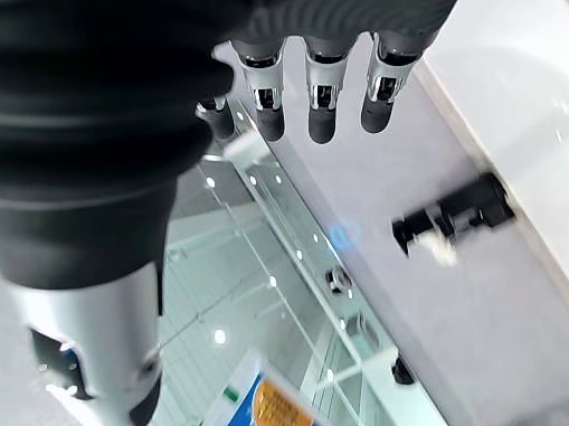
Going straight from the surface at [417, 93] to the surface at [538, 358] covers 53.0 centimetres.
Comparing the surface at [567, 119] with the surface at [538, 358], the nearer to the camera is the surface at [567, 119].
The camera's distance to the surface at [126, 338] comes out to 7.0 centimetres.
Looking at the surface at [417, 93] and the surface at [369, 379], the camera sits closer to the surface at [417, 93].
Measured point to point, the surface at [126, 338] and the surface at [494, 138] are 55.5 centimetres apart.
